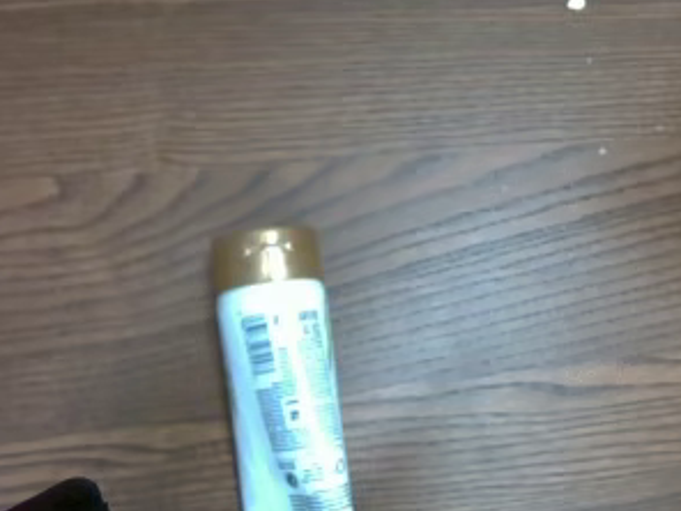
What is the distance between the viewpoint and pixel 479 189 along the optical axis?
0.39m

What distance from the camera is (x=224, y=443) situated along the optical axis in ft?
1.21

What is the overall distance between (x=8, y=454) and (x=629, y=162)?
0.34 metres

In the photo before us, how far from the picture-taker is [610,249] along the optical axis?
0.39 metres

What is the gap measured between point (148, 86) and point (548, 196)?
0.21 metres

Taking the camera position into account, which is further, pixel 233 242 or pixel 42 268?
pixel 42 268

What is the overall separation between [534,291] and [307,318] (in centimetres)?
12.4

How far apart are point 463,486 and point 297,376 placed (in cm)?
10.5

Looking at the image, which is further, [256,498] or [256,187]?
[256,187]

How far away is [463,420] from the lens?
0.37 metres

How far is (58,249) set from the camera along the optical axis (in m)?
0.39

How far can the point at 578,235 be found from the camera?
386 mm

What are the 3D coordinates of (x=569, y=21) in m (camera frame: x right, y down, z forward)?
(0.129, -0.133, 0.408)

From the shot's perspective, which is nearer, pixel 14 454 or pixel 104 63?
pixel 14 454

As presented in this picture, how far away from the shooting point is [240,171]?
1.290 ft

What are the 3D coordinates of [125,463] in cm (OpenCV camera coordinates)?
(-9.6, 9.6, 36.8)

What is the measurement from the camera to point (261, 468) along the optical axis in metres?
0.34

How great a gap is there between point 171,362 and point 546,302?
187 mm

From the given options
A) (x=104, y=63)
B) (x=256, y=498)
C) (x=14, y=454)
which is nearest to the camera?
(x=256, y=498)

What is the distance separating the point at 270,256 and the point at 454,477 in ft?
0.46

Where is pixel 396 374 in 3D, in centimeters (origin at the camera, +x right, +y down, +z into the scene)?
(2.9, 5.9, 37.4)

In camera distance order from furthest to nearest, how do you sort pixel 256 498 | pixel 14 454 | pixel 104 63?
1. pixel 104 63
2. pixel 14 454
3. pixel 256 498

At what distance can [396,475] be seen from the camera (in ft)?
1.20
